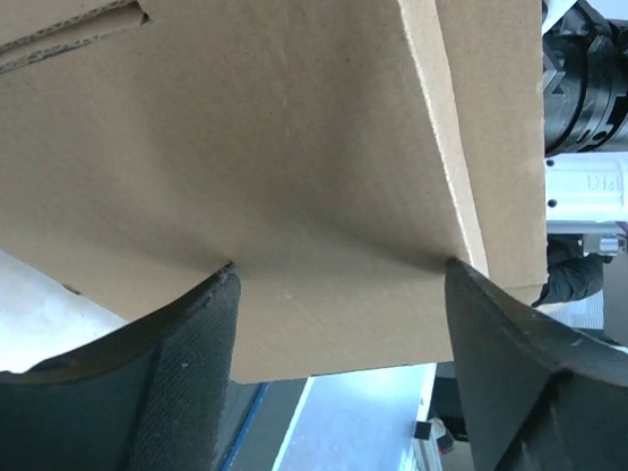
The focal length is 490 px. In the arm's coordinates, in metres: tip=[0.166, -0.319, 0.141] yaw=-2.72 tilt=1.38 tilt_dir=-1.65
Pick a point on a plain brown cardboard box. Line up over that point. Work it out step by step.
Plain brown cardboard box: pixel (162, 105)
Spot straight below the gripper: (269, 272)
Gap right in the image ≈ -0.065 m
Gap up in the image ≈ 0.031 m
Image right, in the arm's axes = (cos(yaw), sin(yaw)) = (cos(-2.72), sin(-2.72)) = (-0.912, -0.409)
Image up, in the arm's axes = (-sin(yaw), cos(yaw)) = (0.409, -0.912)
Move = gap right · image right + gap up · image up = -0.065 · (-0.912, -0.409) + 0.031 · (0.409, -0.912) = (0.072, -0.002) m
Goal = tip + move = (0.166, -0.319) + (0.072, -0.002) = (0.238, -0.321) m
Length of the move = √(0.072² + (-0.002)²) = 0.072 m
Lined up before moving (within 0.02 m)? 0.072 ≥ 0.02, so no
